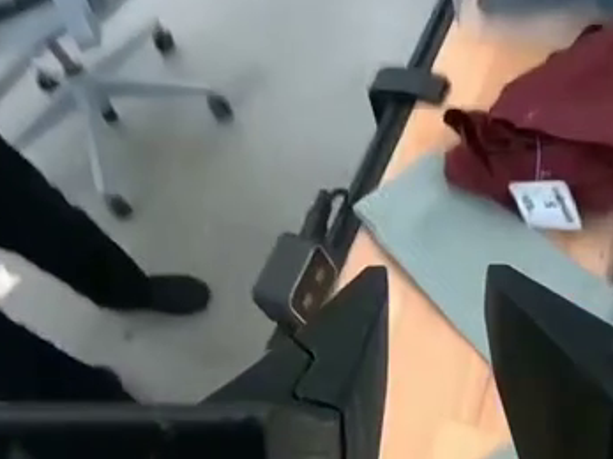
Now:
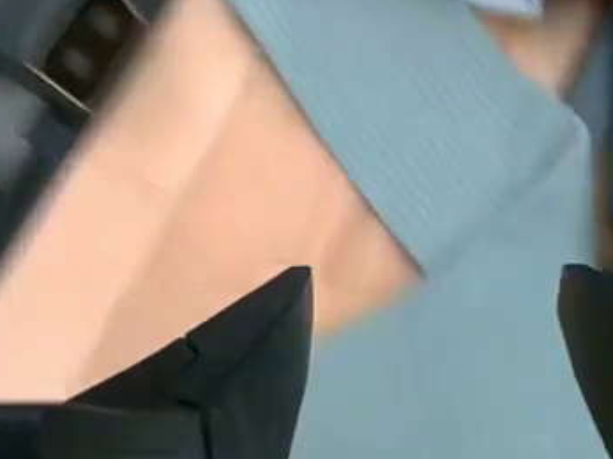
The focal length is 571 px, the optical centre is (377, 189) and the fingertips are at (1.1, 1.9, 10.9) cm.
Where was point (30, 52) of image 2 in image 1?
[289, 298]
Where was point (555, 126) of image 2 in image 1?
[607, 298]
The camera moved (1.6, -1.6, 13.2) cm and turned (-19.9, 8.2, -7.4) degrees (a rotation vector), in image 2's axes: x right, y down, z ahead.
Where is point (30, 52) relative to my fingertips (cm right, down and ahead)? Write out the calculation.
In image 1: (289, 298)
Lens distortion: small
With the camera's turn undone = (289, 298) rotated by (19.9, -8.2, 7.4) degrees = (202, 80)
Disparity in x = 202 - 30 = 172 px
Pixels from centre = 202 - 377 = -175 px
Depth = (focal length · move right - pixels from centre · move ahead) / disparity = (571 · 1.6 - (-175) · 13.2) / 172 = (913.6 - (-2310)) / 172 = 3223.6 / 172 = 18.7 cm
Right of the camera ≈ -11.5 cm
Down from the camera ≈ -4.6 cm
Offset = (right, down, depth) - fingertips = (-11.5, -4.6, 18.7) - (1.1, 1.9, 10.9) = (-12.6, -6.5, 7.8) cm
If I closed now, would that point be between the fingertips? no
